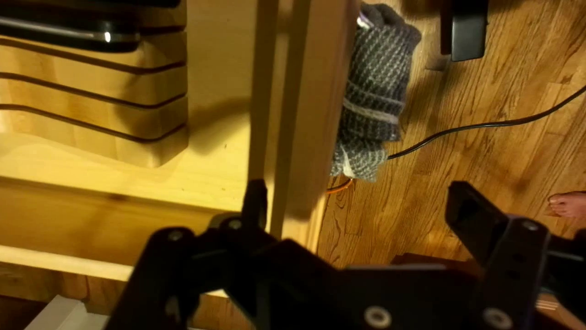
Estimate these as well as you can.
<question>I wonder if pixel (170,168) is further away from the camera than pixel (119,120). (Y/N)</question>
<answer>Y</answer>
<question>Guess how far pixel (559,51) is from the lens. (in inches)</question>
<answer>34.9 inches</answer>
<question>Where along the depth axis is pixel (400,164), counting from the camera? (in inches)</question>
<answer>42.6 inches</answer>
